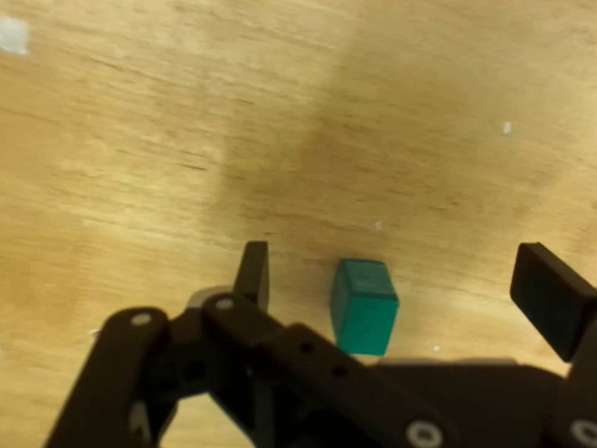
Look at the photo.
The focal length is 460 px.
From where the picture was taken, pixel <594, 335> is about 9.4 centimetres away.
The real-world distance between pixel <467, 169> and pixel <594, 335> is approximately 13.6 centimetres.
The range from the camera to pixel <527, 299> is 15.0 centimetres.
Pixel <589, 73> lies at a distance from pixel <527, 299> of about 11.7 centimetres.
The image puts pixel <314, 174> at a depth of 21.7 centimetres.
